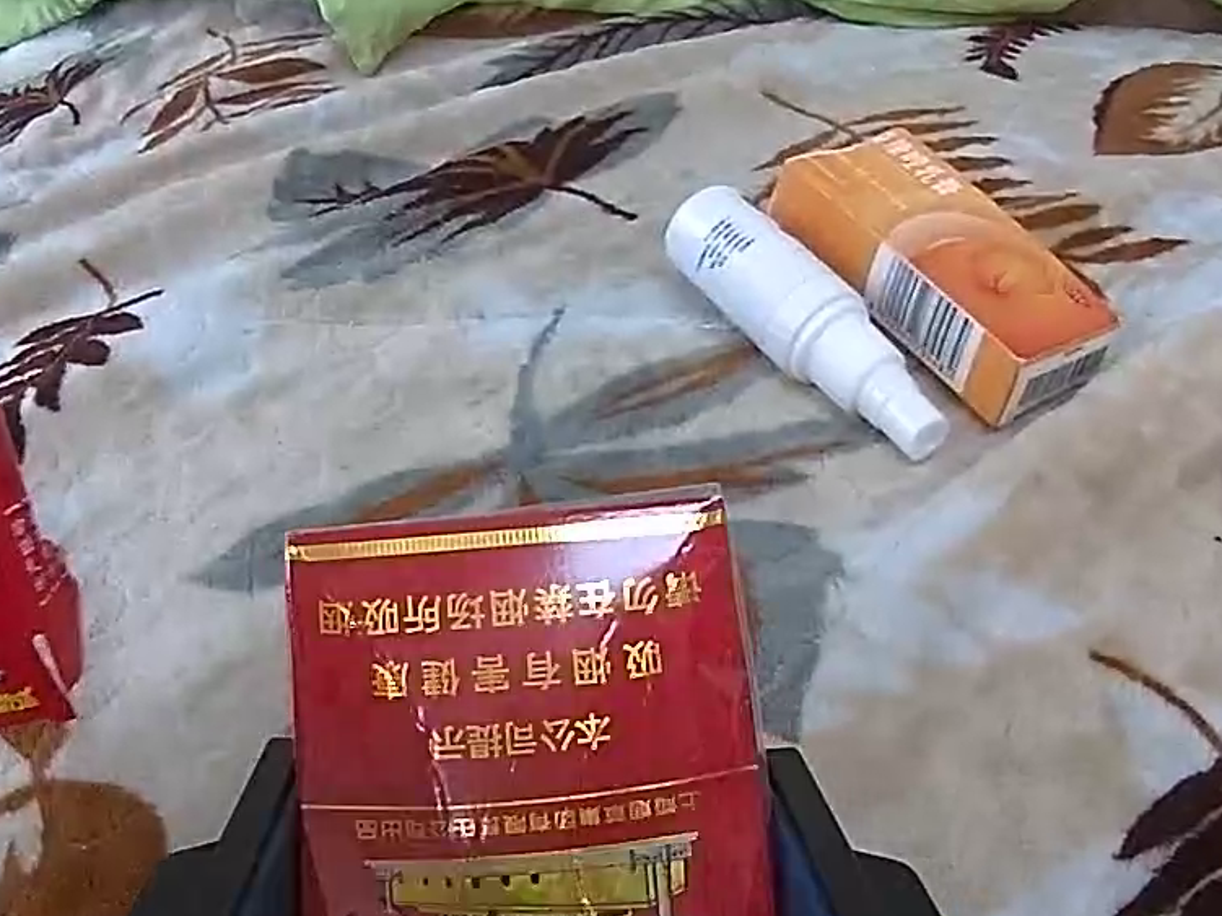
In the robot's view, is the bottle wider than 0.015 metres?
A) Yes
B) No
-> A
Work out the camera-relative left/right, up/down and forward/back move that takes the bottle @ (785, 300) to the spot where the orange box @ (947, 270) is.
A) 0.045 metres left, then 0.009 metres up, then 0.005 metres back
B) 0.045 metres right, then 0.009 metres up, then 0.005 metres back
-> B
